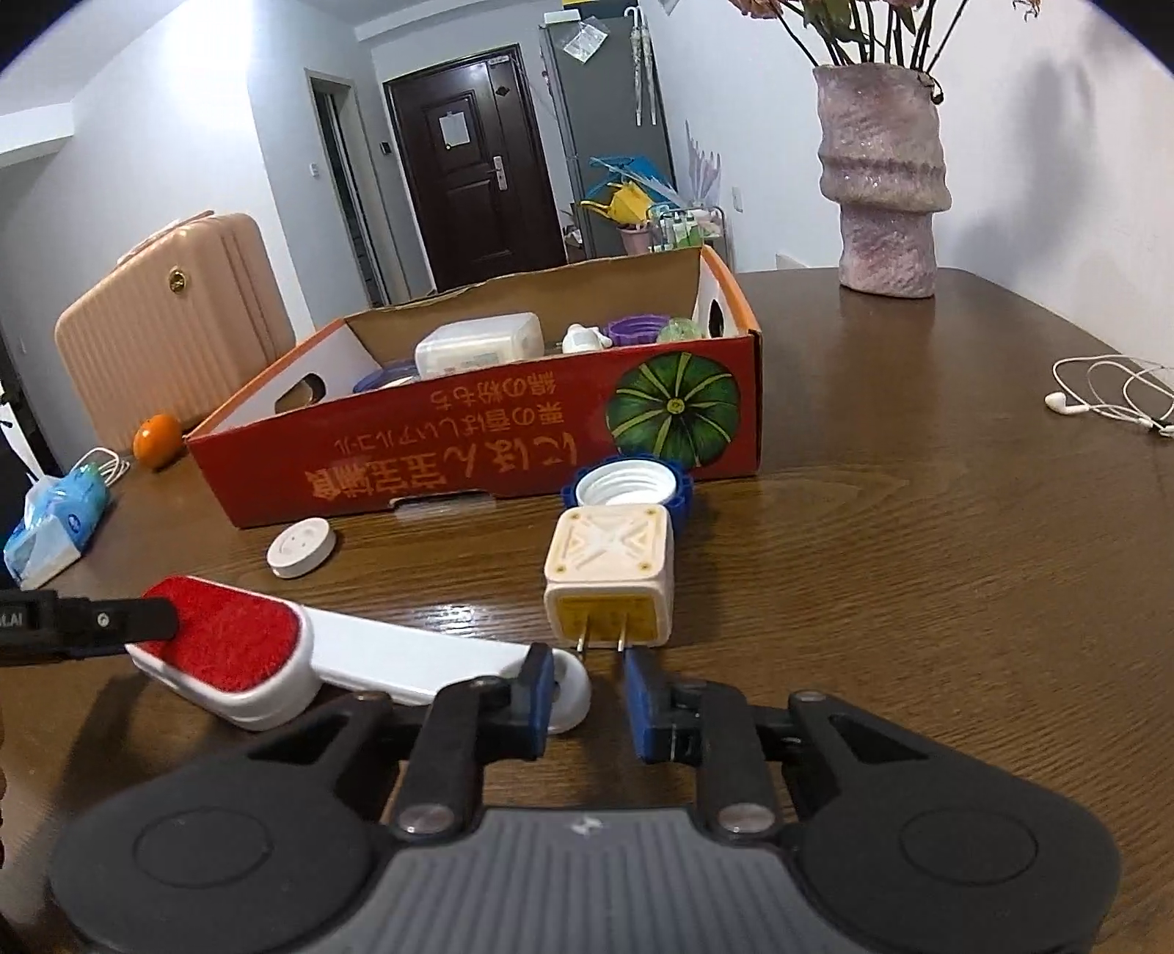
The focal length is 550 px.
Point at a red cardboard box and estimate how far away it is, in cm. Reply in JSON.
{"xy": [513, 448], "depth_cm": 25.3}
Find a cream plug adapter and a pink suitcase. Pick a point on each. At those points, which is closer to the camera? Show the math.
Cream plug adapter: at (608, 572), depth ≈ 17.2 cm
Pink suitcase: at (169, 323), depth ≈ 44.3 cm
Comparison: 17.2 < 44.3
Answer: cream plug adapter
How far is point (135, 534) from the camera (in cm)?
35.7
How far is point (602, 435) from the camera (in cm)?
24.4
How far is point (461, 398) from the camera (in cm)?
23.7
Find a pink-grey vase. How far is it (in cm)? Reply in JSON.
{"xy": [883, 176], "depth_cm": 37.0}
